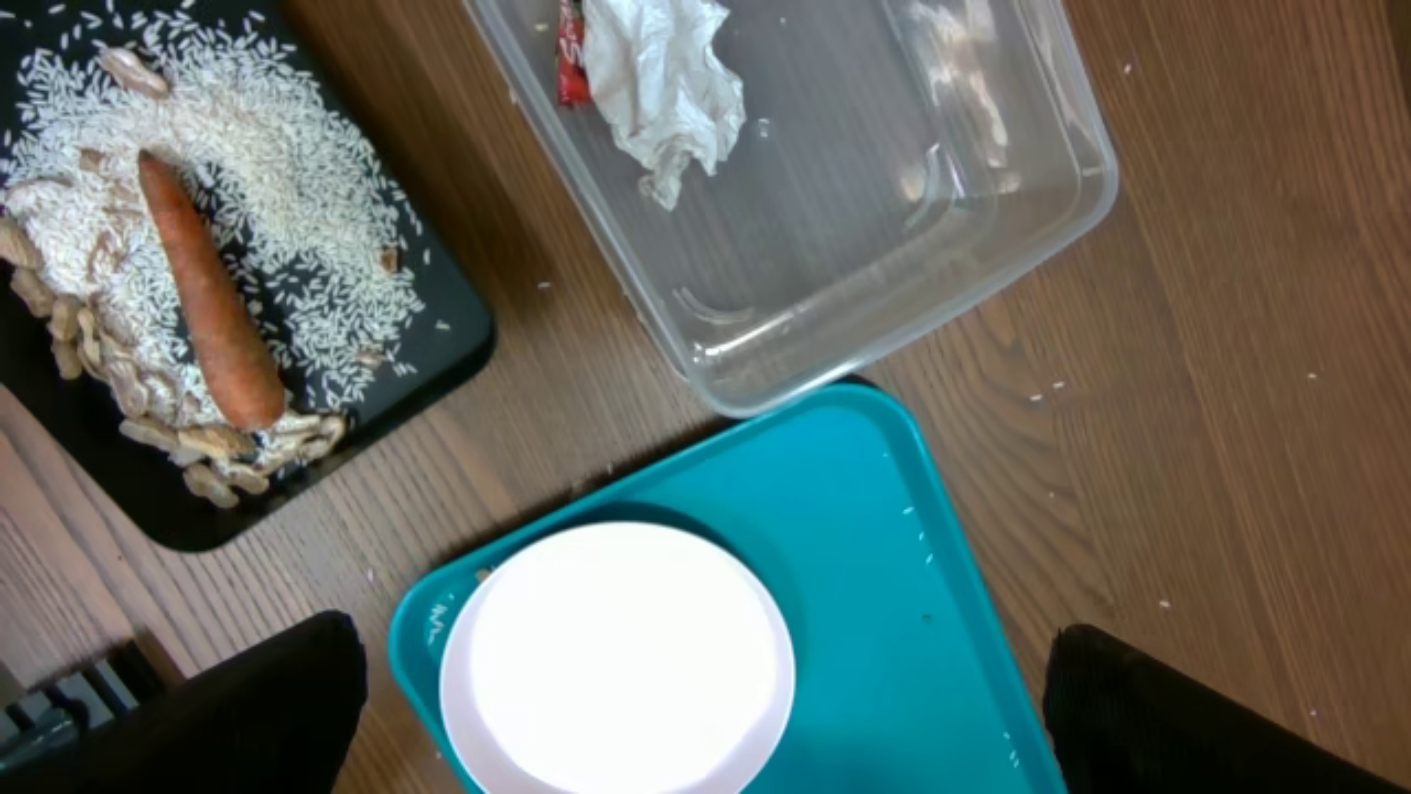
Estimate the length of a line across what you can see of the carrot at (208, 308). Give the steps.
Physical size ≈ 12.3 cm
Edge pixels: (139, 170), (267, 427)
Size in the image = √((267 - 139)² + (427 - 170)²) = 287 px
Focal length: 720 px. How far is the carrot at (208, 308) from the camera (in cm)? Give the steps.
Depth = focal length × physical size / size in the image = 720 × 12.3 / 287 = 30.9 cm
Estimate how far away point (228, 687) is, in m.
0.07
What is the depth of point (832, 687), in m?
0.42
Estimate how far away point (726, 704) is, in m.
0.39
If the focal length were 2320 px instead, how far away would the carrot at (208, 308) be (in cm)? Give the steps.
Depth = focal length × physical size / size in the image = 2320 × 12.3 / 287 = 99.4 cm
